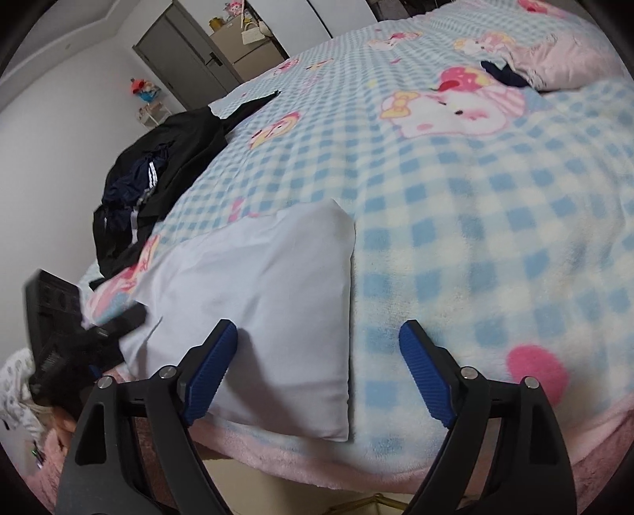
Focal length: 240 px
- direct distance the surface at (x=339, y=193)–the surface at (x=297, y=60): 116.7 centimetres
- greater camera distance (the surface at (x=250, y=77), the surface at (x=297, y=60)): the surface at (x=250, y=77)
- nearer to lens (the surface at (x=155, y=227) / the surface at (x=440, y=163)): the surface at (x=440, y=163)
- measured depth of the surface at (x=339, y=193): 19.0 centimetres
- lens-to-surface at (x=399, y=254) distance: 12.3 centimetres
